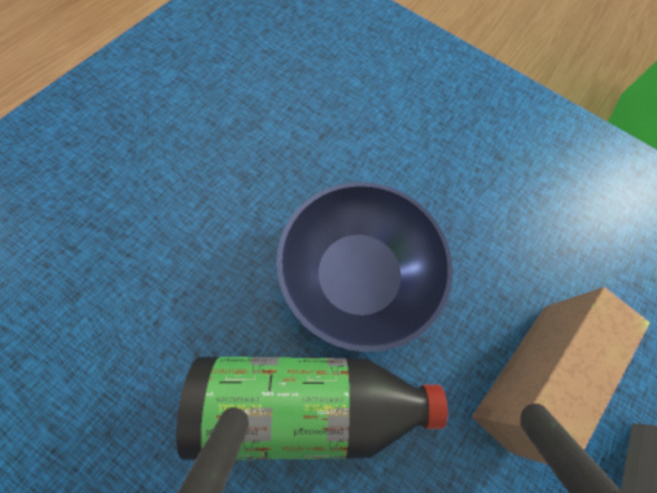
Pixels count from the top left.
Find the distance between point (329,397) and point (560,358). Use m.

0.161

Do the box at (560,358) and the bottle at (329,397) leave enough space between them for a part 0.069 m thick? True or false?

false

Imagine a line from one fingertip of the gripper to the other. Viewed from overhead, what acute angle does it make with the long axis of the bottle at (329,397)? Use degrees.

1

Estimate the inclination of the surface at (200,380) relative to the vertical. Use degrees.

60

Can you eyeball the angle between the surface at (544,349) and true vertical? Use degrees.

0

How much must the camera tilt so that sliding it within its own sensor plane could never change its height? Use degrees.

21

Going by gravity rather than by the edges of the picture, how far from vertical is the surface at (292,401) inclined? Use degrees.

83

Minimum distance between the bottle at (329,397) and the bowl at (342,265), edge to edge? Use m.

0.006

